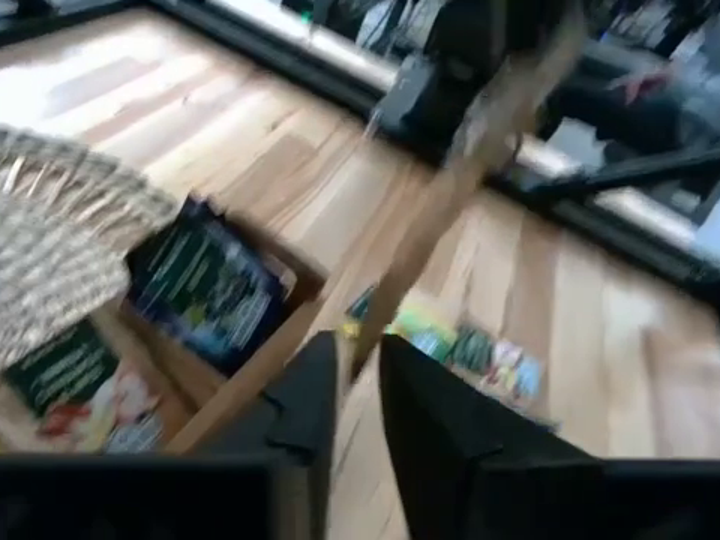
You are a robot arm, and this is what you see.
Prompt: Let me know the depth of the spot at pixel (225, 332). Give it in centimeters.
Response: 24.8 cm.

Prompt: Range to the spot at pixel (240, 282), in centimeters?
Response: 25.6 cm.

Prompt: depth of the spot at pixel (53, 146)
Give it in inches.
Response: 13.7 in.

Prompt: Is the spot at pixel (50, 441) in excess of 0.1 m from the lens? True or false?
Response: True.

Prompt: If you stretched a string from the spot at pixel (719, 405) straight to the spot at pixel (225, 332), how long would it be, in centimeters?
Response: 42.7 cm.

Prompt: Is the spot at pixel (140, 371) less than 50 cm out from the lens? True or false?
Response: True.

